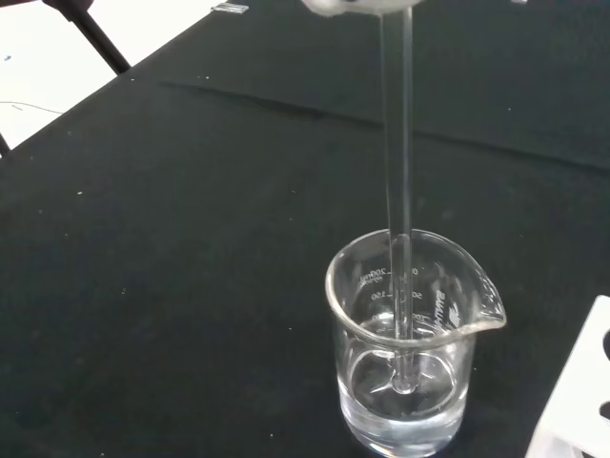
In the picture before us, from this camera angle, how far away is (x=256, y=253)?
1.338 ft

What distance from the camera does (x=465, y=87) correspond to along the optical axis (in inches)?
21.62

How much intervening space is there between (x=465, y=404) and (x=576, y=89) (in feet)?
1.146

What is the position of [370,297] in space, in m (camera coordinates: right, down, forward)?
(0.032, 0.034, 0.297)

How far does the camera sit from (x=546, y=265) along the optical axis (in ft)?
1.245

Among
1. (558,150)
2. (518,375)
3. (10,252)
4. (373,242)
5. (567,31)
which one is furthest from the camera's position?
(567,31)

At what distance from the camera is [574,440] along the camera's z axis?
205 millimetres

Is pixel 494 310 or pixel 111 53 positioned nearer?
pixel 494 310

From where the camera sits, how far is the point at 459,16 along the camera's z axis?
2.171 feet

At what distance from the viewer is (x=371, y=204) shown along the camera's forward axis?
43.7 cm

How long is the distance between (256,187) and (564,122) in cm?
26.5

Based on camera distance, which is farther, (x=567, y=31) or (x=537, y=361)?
(x=567, y=31)

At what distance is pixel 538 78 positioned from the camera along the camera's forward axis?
55.1cm

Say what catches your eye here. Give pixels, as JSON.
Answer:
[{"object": "beaker", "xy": [405, 348]}]

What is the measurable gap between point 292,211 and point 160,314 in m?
0.125

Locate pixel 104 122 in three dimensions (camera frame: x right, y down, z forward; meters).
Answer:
(-0.192, -0.101, 0.553)

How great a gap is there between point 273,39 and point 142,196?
28.3 centimetres

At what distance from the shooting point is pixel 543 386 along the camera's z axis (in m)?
0.316
